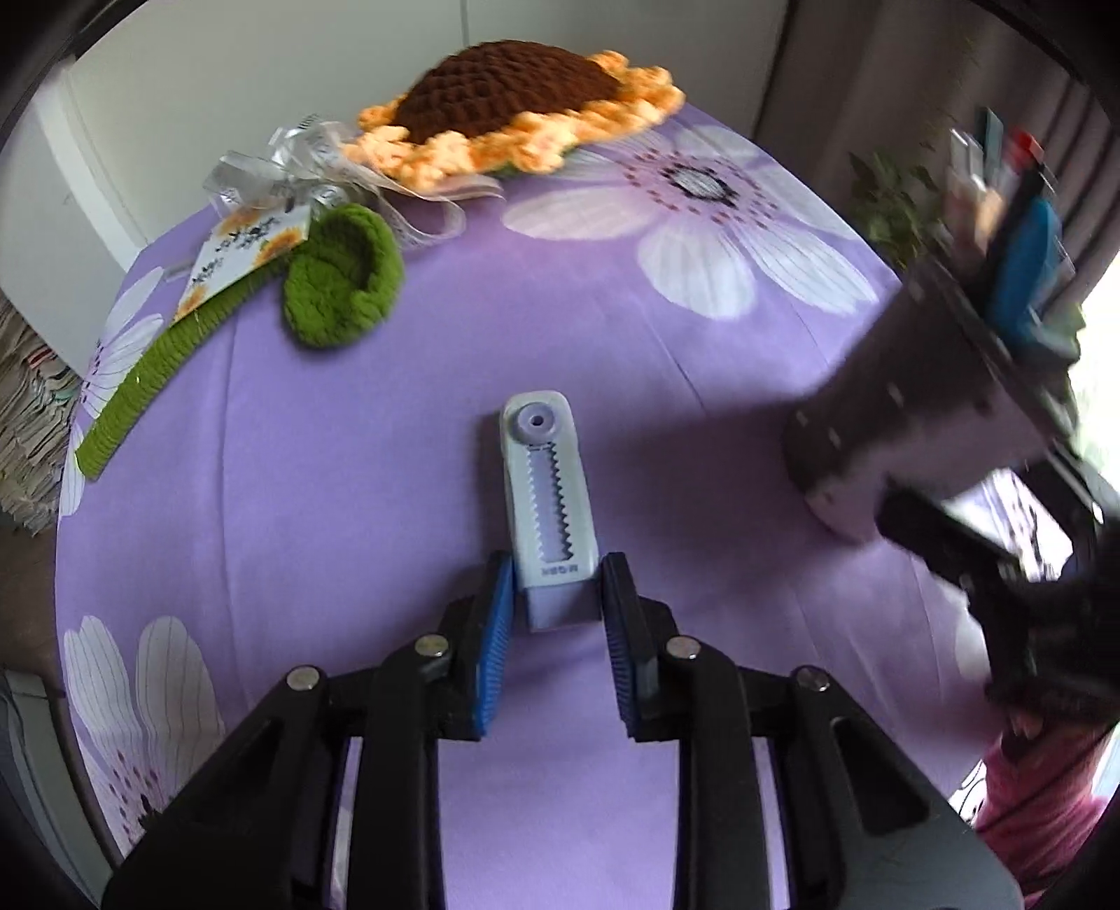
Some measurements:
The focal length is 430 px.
Query: To stack the green leaf on top of the crocheted sunflower, which way across the picture must the green leaf be moved, left or right?
Result: right
Query: Does the left half of the photo contain more or less of the green leaf than the right half?
Result: more
Query: If the photo were flipped upside down, which of the green leaf or the crocheted sunflower would end up nearer the bottom edge?
Result: the crocheted sunflower
